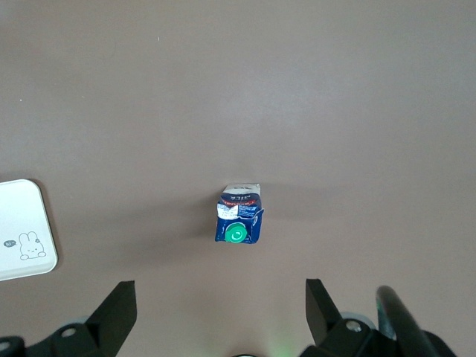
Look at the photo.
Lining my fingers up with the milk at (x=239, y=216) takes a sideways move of 1.4 centimetres to the right.
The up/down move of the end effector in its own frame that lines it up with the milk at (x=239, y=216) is 2.9 centimetres down.
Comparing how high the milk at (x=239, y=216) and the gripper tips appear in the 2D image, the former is higher.
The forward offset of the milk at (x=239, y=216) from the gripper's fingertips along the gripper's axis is 28.2 centimetres.
